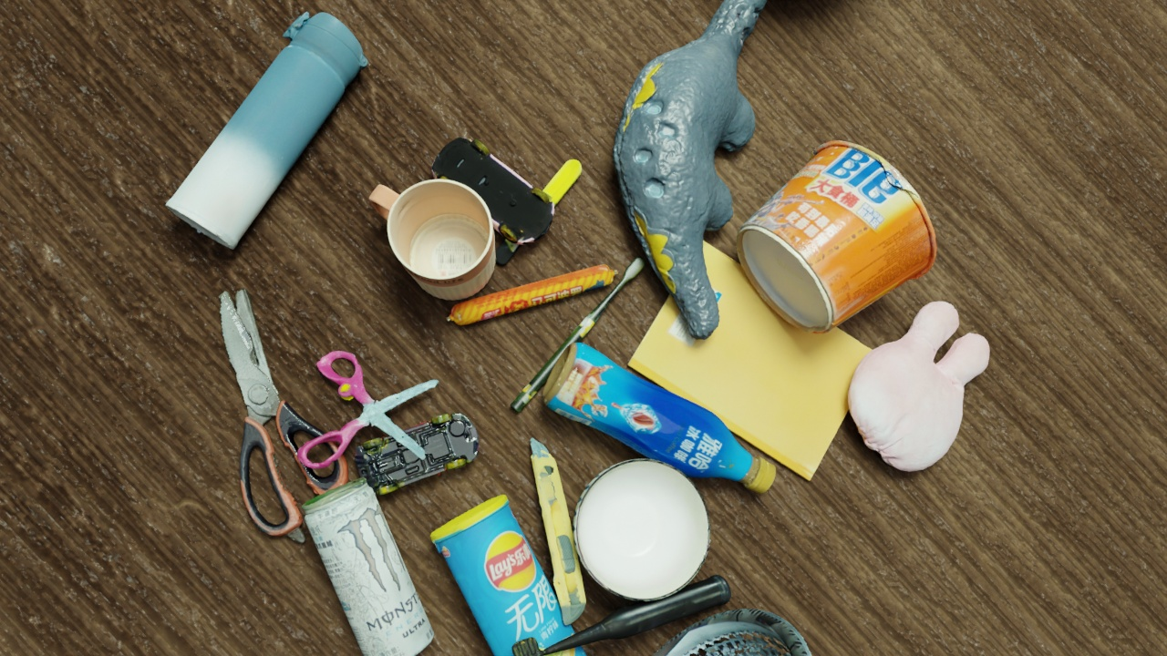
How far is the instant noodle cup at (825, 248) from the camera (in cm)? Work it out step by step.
Edge pixels: (772, 308), (904, 177)
True size ≈ 16.7 cm
Size in the image = √((904 − 772)² + (308 − 177)²) = 186 px
Focal length ≈ 840 px
Depth = focal length × true size ÷ size in the image = 840 × 16.7 ÷ 186 = 75.4 cm
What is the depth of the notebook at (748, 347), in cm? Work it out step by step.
Edge pixels: (666, 300), (846, 415)
True size ≈ 20.3 cm
Size in the image = √((846 − 666)² + (415 − 300)²) = 214 px
Depth = focal length × true size ÷ size in the image = 840 × 20.3 ÷ 214 = 79.7 cm
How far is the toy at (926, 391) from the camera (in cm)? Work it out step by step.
Edge pixels: (979, 334), (867, 447)
True size ≈ 15.1 cm
Size in the image = √((979 − 867)² + (447 − 334)²) = 159 px
Depth = focal length × true size ÷ size in the image = 840 × 15.1 ÷ 159 = 79.8 cm
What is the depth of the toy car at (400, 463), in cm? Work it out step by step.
Edge pixels: (358, 473), (476, 432)
True size ≈ 10.9 cm
Size in the image = √((476 − 358)² + (473 − 432)²) = 125 px
Depth = focal length × true size ÷ size in the image = 840 × 10.9 ÷ 125 = 73.2 cm
